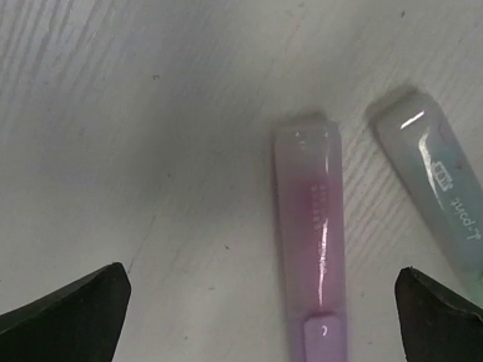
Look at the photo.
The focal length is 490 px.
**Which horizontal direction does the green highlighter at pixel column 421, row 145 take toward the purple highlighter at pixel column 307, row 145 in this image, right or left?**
Left

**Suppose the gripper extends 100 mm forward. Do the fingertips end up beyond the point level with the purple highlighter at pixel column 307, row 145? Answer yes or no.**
Yes

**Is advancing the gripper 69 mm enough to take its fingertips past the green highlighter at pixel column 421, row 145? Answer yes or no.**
Yes

